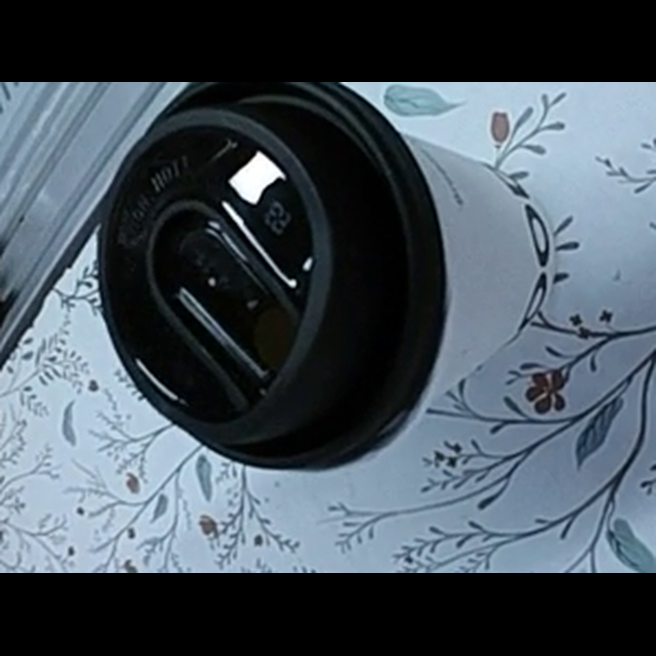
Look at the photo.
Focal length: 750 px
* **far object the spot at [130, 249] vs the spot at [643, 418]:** The spot at [643, 418].
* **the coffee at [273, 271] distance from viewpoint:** 14.2cm.
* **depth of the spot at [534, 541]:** 25.7cm.
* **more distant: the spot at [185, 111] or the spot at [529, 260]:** The spot at [529, 260].
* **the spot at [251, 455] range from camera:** 16.1cm.
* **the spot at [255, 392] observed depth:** 15.0cm.
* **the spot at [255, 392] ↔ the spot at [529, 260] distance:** 11.0cm.
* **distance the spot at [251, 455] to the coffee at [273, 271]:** 4.4cm.
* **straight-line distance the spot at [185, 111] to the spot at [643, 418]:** 17.1cm.
